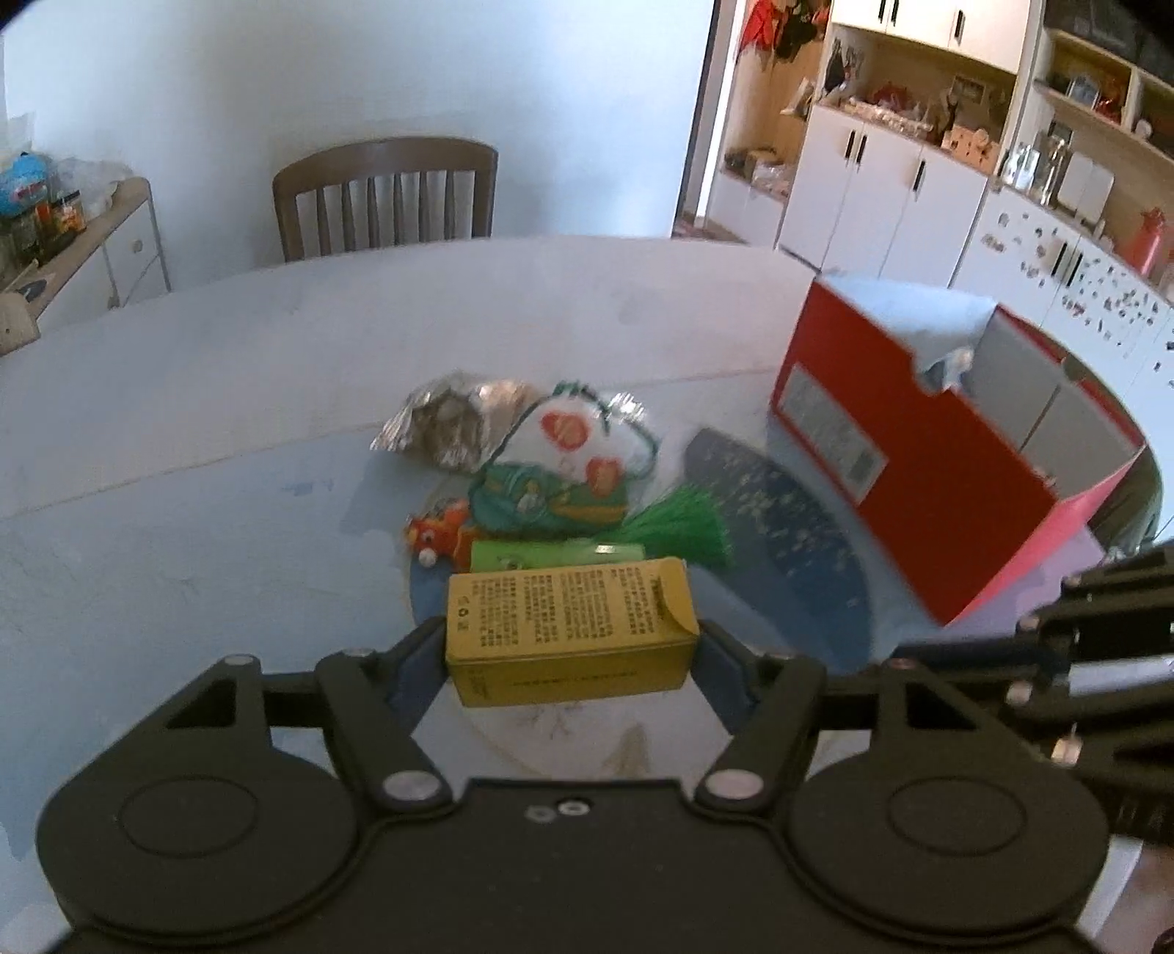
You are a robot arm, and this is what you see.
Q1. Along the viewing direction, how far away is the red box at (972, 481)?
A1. Approximately 22 cm.

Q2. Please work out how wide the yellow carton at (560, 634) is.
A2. Approximately 3 cm.

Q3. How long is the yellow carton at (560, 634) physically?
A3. Approximately 6 cm.

